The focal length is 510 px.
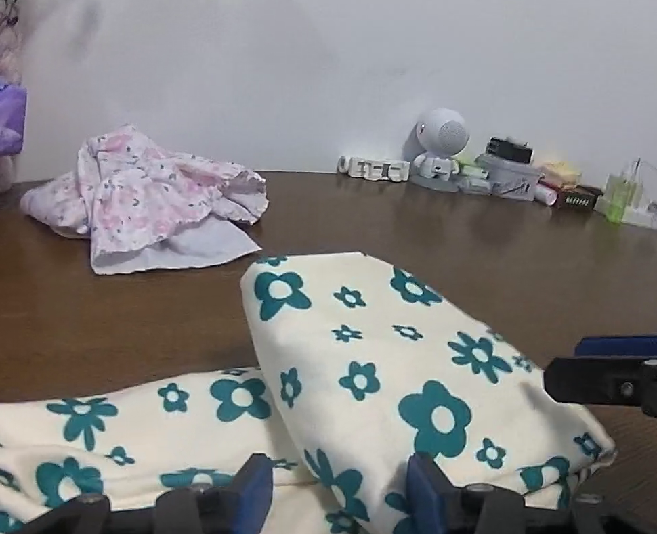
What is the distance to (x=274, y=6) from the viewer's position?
663 mm

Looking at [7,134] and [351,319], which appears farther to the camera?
[7,134]

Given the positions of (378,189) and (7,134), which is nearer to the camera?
(7,134)

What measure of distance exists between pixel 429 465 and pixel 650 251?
0.796m

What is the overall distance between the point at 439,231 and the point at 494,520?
0.513 m

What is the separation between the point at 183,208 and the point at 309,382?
0.940ft

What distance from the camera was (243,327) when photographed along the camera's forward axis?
0.315m

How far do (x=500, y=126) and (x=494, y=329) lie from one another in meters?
0.641

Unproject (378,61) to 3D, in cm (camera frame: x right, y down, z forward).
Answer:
(7.7, -33.2, 75.6)

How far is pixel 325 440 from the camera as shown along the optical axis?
0.553ft

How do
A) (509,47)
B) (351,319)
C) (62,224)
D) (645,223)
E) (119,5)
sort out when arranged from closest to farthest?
(351,319) < (62,224) < (119,5) < (509,47) < (645,223)

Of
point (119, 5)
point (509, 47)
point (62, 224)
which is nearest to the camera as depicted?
point (62, 224)

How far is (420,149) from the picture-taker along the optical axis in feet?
2.772

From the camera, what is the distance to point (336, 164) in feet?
2.629

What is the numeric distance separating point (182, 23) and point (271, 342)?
597mm

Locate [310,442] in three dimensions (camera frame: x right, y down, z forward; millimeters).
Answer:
(-7, 63, 174)

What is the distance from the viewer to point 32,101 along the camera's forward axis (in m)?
0.584

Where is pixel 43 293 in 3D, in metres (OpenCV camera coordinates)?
(-0.204, 0.012, 0.320)

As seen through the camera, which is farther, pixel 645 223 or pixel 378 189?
pixel 645 223

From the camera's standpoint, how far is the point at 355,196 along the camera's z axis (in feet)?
2.191

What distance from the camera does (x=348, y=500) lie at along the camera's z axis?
15.6 cm

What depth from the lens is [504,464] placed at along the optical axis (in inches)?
6.69

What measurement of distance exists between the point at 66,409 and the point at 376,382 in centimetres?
13.1
